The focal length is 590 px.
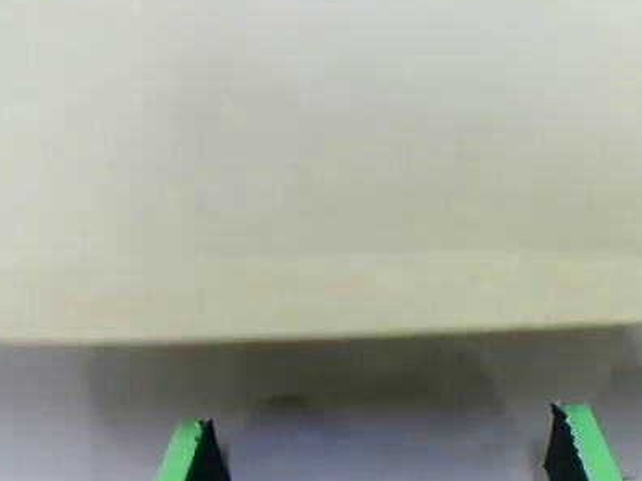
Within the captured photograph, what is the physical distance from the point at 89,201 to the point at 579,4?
132 mm

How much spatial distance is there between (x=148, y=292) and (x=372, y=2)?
0.086m

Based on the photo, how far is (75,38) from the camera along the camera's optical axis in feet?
0.451

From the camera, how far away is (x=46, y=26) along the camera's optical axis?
13.9cm

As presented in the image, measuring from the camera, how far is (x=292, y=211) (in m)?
0.126

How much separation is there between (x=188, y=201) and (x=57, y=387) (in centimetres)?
7.9

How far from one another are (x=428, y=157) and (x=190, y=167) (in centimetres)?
5.3

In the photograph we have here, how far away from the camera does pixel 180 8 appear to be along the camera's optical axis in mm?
137

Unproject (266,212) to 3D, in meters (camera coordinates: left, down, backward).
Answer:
(0.012, -0.006, -0.126)

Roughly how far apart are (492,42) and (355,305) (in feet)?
0.234

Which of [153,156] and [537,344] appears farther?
[537,344]

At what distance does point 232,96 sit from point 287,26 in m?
0.022

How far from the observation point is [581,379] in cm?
16.0

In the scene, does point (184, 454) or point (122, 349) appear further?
point (122, 349)

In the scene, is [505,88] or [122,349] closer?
[505,88]

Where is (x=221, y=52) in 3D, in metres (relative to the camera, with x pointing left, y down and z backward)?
(0.024, -0.045, -0.134)

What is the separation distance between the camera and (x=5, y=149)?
0.436ft

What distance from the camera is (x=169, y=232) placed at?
12.7 centimetres

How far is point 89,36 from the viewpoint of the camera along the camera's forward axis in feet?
0.451

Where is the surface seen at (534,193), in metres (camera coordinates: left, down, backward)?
(-0.047, -0.011, -0.125)

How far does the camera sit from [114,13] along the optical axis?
0.454 ft
